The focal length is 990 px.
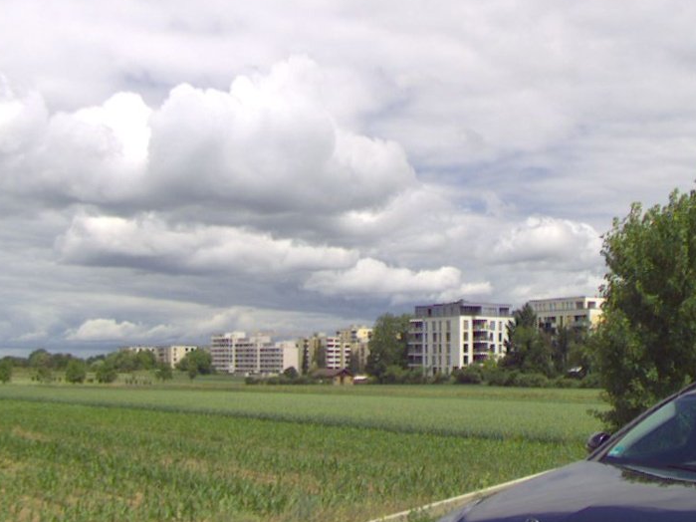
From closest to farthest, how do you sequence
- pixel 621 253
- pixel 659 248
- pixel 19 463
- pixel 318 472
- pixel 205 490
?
pixel 659 248
pixel 621 253
pixel 205 490
pixel 318 472
pixel 19 463

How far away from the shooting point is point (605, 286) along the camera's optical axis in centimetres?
1108

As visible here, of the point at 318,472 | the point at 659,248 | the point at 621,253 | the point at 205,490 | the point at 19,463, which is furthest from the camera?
the point at 19,463

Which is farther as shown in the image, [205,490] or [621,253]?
[205,490]

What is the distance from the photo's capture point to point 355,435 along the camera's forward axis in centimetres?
3612

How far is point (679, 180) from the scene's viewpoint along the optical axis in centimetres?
1159

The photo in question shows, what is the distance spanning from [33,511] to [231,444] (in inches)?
568

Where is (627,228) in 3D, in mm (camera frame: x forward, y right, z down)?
(11873, 3345, -354)

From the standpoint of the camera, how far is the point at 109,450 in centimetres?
2931

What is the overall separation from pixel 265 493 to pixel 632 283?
10660mm

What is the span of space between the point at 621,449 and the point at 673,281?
5.15 meters

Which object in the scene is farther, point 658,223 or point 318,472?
point 318,472

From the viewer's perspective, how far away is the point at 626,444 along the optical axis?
5390 mm

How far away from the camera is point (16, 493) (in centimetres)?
1988

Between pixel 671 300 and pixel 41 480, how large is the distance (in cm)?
1518

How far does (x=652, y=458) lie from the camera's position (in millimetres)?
5017

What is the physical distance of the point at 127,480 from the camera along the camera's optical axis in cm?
2399

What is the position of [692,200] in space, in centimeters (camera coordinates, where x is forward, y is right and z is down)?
(1028, 356, -59)

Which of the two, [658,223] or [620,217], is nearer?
[658,223]

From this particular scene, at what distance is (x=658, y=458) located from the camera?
4.99m

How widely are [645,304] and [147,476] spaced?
15.9m

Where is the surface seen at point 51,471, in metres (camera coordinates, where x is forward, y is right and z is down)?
(22.79, -6.92, 4.73)

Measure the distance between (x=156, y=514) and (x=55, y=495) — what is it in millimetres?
5000
